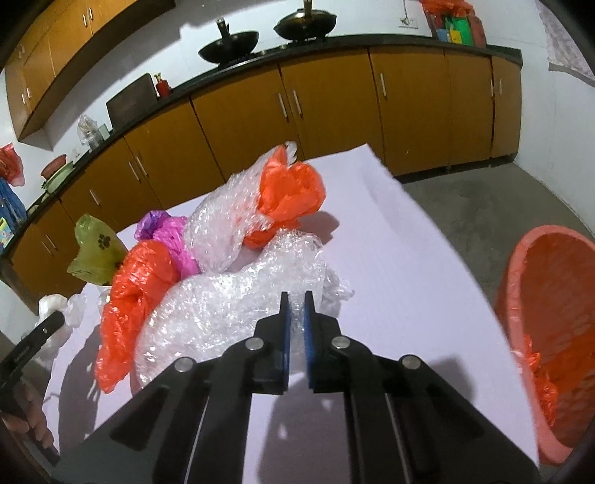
Point <167, 392> appears at a camera distance of 53 mm.
A straight line from the table at <391, 260> to the orange bag at <290, 194> would be 102 mm long.
The bubble wrap sheet at <231, 302> and the pink bag at <167, 232> are 156 mm apart.
The image puts the pink bag at <167, 232> at a depth of 236 mm.
Point <167, 392> and point <411, 309> are 157 mm apart.
Measured in 3D, the distance from point <346, 201> to point <209, 139> is 831 mm.
